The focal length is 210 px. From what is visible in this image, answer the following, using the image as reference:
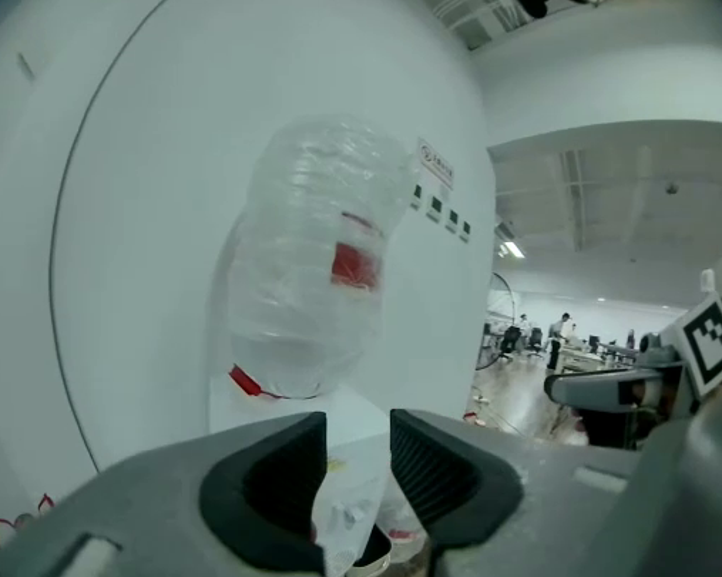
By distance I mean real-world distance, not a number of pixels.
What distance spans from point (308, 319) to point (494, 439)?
25.5 cm

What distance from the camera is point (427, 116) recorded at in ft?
2.715

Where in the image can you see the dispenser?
[281, 420]

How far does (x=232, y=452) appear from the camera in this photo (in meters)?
0.057

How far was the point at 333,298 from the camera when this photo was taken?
0.964ft

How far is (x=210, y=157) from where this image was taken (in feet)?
1.249

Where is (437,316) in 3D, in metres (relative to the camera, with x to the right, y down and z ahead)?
(0.327, 0.118, 0.876)

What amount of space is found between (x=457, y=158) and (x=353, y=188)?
99.0 cm

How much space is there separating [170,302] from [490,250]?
1.504 meters

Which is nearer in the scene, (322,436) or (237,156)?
(322,436)

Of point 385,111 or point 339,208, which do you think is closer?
point 339,208

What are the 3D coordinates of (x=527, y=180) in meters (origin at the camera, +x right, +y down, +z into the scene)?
(2.414, -1.638, 2.537)

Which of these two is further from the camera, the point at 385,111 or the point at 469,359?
the point at 469,359

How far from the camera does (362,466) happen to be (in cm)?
28.3

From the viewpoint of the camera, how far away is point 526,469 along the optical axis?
4.3 centimetres

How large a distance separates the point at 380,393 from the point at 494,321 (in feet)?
14.982

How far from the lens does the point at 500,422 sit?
201.9cm

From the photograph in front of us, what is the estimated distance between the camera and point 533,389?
282.1cm
